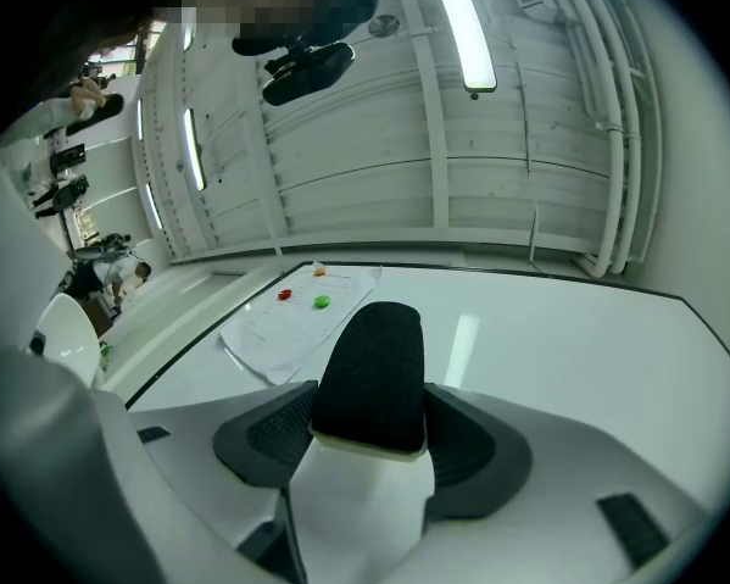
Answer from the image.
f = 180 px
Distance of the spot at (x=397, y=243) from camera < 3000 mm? yes
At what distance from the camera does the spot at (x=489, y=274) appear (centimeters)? That's 32.8 cm.
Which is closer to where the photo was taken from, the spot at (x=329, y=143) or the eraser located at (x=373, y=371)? Looks like the eraser located at (x=373, y=371).
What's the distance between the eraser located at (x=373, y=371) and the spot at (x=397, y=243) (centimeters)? Around 155.1 cm.
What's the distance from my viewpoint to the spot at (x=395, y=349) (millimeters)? Its depth is about 106 mm.
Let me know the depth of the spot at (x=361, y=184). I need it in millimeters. Estimated at 1458 mm.
